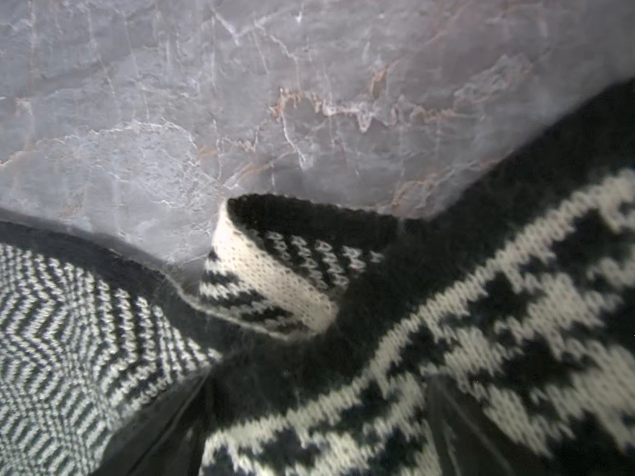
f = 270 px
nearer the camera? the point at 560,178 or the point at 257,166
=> Should be the point at 560,178.
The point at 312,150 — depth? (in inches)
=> Close to 4.0 in.
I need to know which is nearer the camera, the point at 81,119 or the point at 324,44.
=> The point at 324,44 is closest.
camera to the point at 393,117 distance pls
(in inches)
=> It's 3.6 in away.
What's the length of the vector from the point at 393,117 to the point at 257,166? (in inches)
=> About 2.2 in, straight-line.
